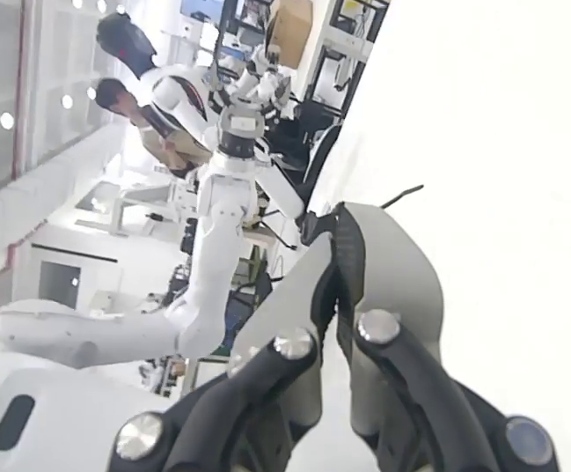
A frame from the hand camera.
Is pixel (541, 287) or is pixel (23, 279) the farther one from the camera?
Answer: Pixel (23, 279) is more distant.
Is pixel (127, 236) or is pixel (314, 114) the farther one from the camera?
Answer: Pixel (127, 236) is more distant.
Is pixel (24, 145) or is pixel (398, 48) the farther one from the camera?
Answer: Pixel (24, 145) is more distant.
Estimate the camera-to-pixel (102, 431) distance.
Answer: About 0.48 m.
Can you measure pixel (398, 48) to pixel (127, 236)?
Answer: I'd say 5.54 m.
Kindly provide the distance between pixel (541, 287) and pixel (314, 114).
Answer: I get 3.03 m.
